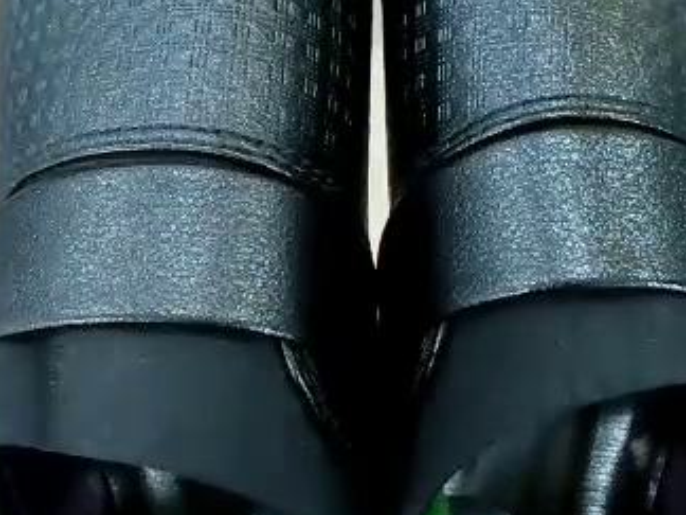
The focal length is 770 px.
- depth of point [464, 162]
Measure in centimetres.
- around 11.1 cm
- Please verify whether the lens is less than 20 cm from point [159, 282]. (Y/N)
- Y
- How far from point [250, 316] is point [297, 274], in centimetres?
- around 1.0 cm
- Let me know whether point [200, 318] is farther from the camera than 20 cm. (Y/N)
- N
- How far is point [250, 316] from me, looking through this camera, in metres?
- around 0.102 m
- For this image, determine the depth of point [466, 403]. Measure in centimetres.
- around 10.1 cm
